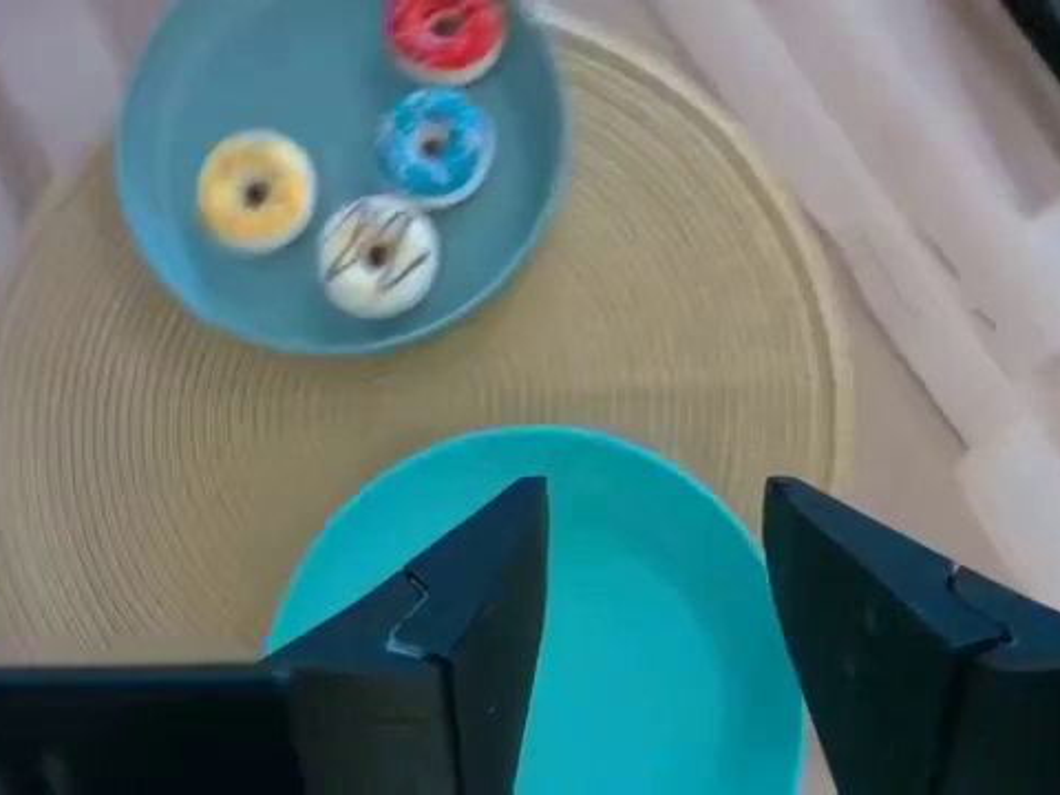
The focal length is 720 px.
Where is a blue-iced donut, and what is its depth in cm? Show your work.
Location: (438, 133)
Endpoints: (394, 107), (476, 189)
Size in pixels = √((476 − 394)² + (189 − 107)²) = 116 px
Physical size ≈ 4.8 cm
Depth = focal length × physical size / size in pixels = 720 × 4.8 / 116 = 29.8 cm
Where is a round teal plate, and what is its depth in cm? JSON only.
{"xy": [668, 705], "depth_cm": 27.9}
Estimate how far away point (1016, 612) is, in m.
0.066
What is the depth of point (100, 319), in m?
0.303
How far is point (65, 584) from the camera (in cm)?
28.9
